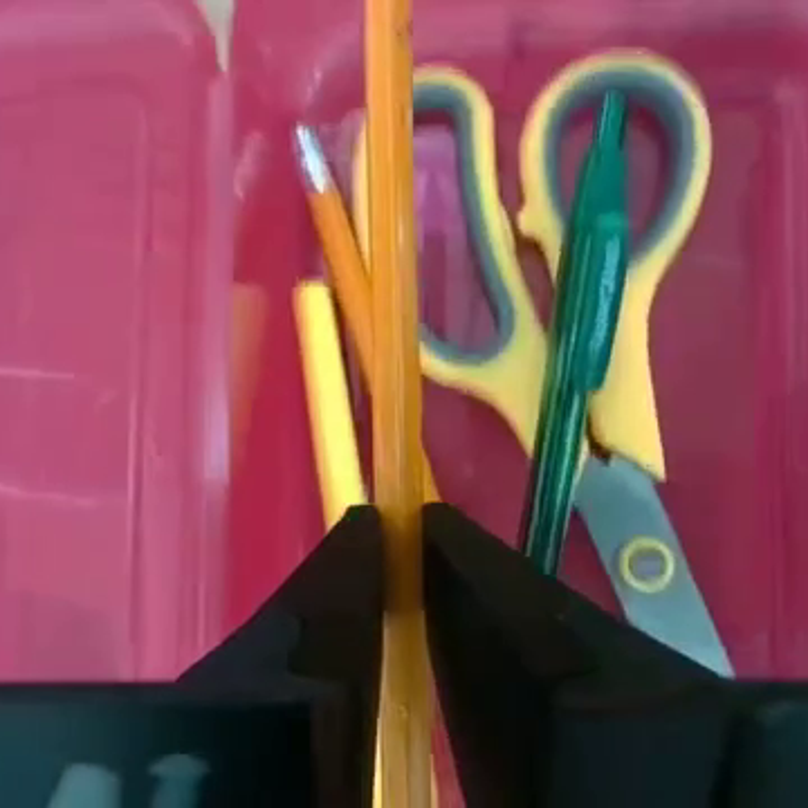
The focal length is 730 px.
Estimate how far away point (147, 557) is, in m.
0.175
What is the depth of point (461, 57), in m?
0.161
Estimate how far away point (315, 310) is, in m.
0.162
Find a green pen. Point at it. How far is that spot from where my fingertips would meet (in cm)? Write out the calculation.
Where the fingertips would meet: at (397, 539), depth ~ 11.0 cm
Green pen: at (595, 250), depth ~ 14.8 cm
Forward = object depth - fingertip depth = 14.8 - 11.0 = 3.8 cm
Right of the fingertips ~ 4.4 cm
Down from the fingertips ~ -5.2 cm
Total distance = sqrt(forward**2 + right**2 + down**2) = sqrt(3.8**2 + 4.4**2 + (-5.2)**2) = 7.8 cm
